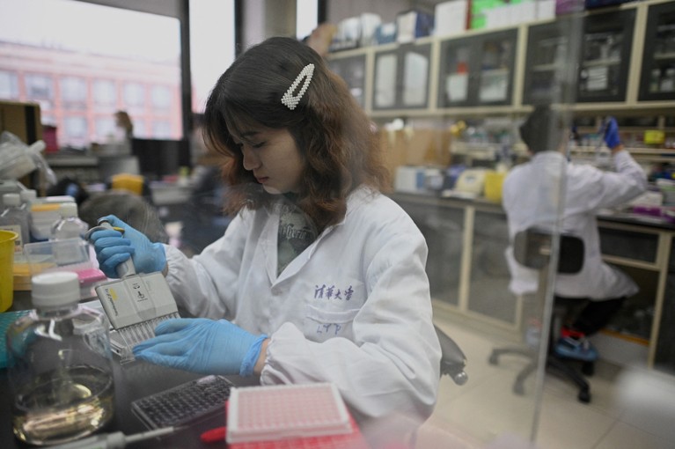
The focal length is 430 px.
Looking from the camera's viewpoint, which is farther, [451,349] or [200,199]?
[451,349]

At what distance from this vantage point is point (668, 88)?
2293 mm

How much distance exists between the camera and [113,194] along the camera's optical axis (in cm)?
87

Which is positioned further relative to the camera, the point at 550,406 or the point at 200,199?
the point at 550,406

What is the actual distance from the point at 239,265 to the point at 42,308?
1.64 feet

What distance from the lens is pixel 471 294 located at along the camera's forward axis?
304 centimetres

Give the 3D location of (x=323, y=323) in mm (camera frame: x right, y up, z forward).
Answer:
(-23, -159, 692)

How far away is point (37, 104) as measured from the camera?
3.47 feet

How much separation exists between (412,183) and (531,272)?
1.18 meters

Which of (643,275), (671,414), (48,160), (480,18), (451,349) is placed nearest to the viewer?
(451,349)

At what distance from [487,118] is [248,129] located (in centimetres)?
319

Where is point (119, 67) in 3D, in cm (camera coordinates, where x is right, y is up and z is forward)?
(-44, 32, 87)

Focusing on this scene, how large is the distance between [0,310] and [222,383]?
0.44 m

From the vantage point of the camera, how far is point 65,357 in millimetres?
498

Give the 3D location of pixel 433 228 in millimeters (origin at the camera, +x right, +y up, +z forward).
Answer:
(660, -27, 2961)

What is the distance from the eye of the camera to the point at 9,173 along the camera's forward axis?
3.69 ft

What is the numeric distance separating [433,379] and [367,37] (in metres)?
3.19

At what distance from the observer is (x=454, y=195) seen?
315 centimetres

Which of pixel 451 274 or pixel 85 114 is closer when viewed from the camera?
pixel 85 114

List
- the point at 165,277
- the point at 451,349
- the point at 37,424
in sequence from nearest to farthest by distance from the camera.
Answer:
the point at 37,424 < the point at 165,277 < the point at 451,349

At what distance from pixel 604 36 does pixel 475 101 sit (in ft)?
3.00

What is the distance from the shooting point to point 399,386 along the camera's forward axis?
54cm

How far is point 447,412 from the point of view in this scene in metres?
0.67
